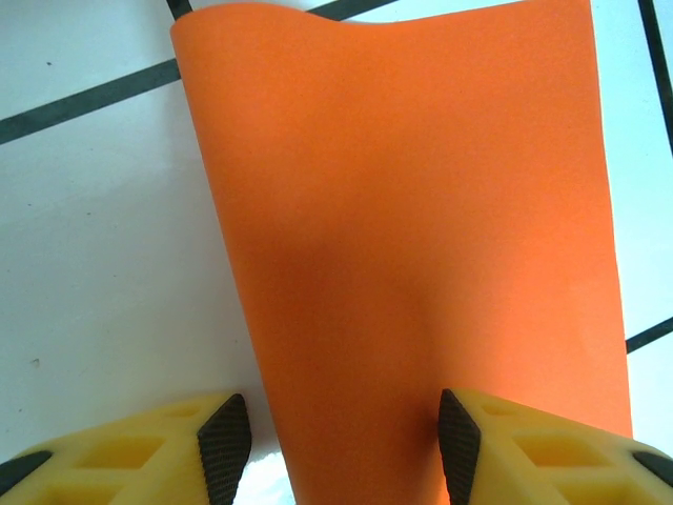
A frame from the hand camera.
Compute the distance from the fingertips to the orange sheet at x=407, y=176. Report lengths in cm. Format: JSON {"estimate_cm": 5.3}
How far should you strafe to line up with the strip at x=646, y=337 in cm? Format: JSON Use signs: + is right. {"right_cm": 8.1}
